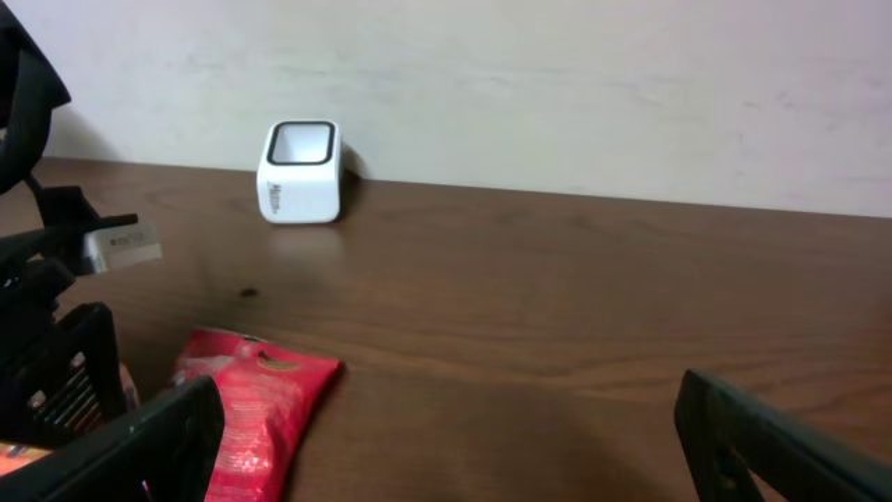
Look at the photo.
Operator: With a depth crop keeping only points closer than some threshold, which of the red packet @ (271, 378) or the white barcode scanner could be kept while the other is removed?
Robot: the red packet
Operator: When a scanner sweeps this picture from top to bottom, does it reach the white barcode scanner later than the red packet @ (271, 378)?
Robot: no
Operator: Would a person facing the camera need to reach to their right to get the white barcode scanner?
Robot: yes
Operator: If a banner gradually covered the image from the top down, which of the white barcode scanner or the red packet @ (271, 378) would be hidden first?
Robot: the white barcode scanner
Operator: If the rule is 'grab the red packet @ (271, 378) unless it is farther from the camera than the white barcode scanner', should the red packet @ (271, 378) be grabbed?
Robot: yes
